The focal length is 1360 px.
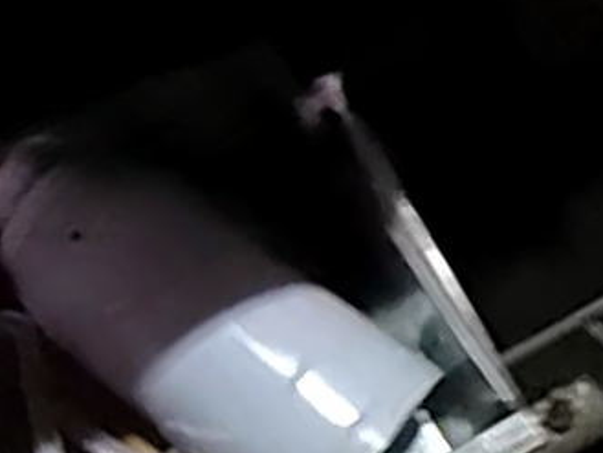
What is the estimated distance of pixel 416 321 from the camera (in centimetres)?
108.8

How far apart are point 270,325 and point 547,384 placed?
0.47 meters

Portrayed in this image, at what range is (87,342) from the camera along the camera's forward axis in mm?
1038

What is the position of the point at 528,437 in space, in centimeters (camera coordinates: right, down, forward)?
(15.3, 14.2, 90.8)

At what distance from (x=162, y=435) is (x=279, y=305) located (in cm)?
13.2

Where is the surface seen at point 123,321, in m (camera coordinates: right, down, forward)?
(-0.133, 0.071, 1.037)

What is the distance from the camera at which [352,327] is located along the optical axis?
953 mm

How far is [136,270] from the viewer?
3.303ft

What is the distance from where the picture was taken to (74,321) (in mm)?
1026

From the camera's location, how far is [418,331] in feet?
3.57

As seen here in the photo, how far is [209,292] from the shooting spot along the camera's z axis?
1034mm

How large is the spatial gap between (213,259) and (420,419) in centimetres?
22.8

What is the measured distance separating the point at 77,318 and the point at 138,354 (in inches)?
2.33

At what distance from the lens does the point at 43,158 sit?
1021 millimetres

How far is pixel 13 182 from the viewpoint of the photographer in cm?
102.5

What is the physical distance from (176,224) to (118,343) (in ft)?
0.40

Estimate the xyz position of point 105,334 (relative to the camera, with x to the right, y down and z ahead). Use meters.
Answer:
(-0.147, 0.081, 1.040)

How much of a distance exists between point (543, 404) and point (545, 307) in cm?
10.3
